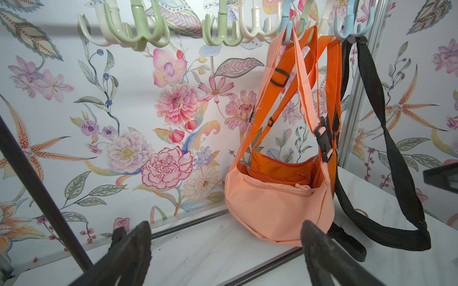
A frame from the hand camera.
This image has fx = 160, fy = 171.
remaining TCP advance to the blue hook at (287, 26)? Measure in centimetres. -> 27.9
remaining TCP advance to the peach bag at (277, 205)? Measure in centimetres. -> 22.5
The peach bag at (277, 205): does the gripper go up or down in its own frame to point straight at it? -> down
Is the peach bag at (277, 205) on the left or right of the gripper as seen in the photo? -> right
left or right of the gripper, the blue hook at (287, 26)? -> right
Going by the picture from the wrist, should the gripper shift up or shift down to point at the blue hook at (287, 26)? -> up
